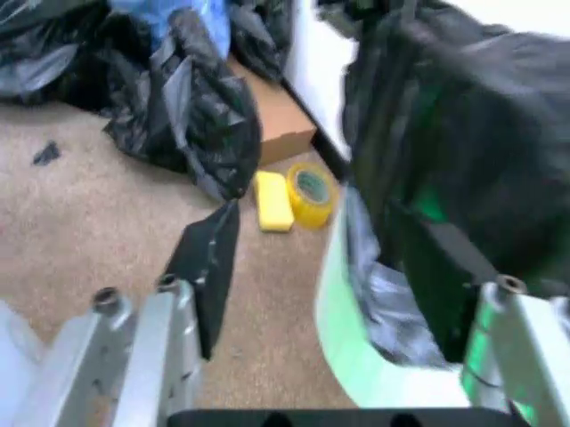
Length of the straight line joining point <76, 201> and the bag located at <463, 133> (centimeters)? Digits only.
56.1
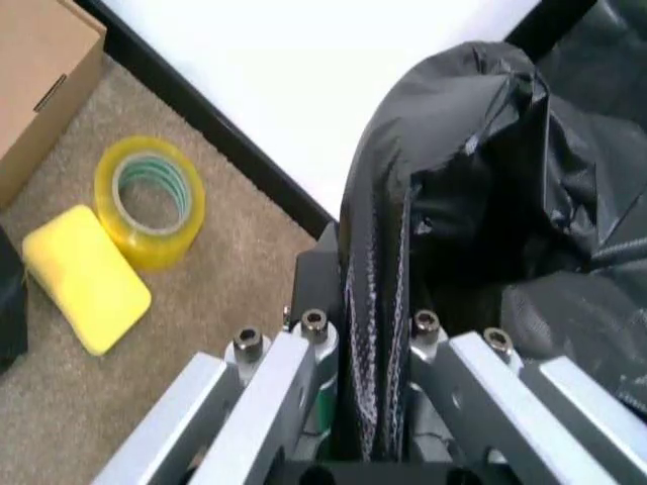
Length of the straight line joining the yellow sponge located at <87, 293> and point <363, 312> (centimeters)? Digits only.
34.6
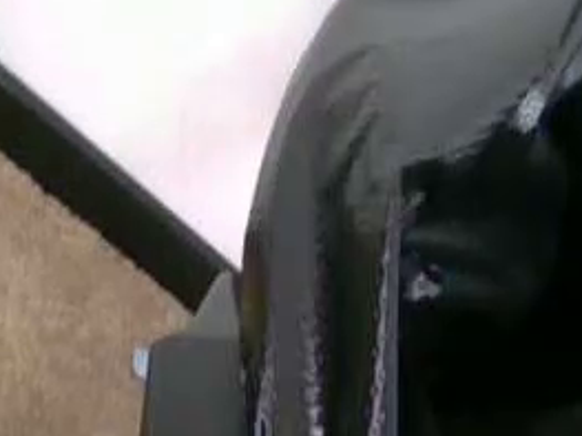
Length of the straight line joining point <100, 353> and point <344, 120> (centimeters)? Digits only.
41.5
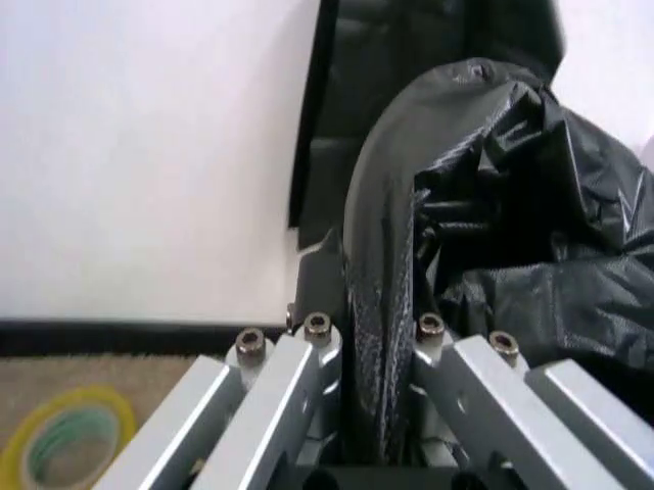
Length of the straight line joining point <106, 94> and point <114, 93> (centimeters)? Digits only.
0.8
